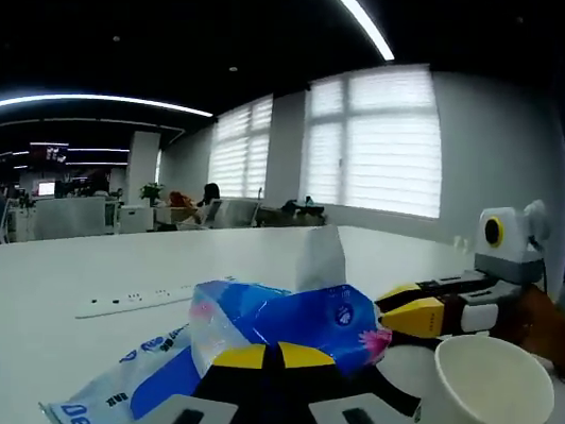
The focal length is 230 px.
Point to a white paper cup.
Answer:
[491,388]

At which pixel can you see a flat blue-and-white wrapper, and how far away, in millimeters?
(123, 388), 94 millimeters

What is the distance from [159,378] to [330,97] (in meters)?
3.235

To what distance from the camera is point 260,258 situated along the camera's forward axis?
53.4 cm

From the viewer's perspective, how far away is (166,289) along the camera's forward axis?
0.291 meters

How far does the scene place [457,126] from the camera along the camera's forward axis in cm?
164.7

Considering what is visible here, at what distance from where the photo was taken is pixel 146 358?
137mm

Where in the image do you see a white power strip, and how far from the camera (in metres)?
(139, 300), 0.241 metres

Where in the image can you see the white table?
[38,287]

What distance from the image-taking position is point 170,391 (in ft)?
0.354

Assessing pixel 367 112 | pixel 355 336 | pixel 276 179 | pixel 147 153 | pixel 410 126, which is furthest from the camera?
pixel 147 153

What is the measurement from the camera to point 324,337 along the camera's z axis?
0.387 feet

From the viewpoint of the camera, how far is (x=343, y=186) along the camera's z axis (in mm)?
2621

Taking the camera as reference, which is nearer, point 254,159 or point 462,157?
point 462,157

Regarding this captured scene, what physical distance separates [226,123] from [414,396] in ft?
15.978

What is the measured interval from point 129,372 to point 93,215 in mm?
1358

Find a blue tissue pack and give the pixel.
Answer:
(293,320)

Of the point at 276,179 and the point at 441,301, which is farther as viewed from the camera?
the point at 276,179

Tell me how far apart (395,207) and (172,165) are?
518.8 cm

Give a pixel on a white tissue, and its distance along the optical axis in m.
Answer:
(320, 259), 0.146 m

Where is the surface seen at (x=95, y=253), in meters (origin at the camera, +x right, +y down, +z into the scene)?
(-0.468, 0.087, 0.411)

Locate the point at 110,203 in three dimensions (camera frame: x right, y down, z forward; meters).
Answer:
(-1.692, -0.136, 1.762)

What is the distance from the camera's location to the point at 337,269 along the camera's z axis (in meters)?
0.143
